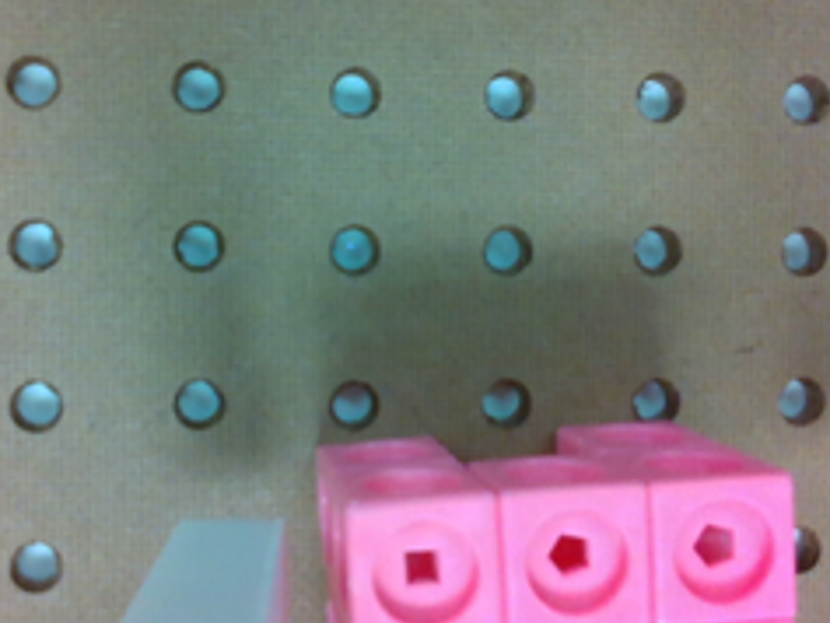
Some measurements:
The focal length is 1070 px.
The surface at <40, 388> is 0.0 cm above the table.
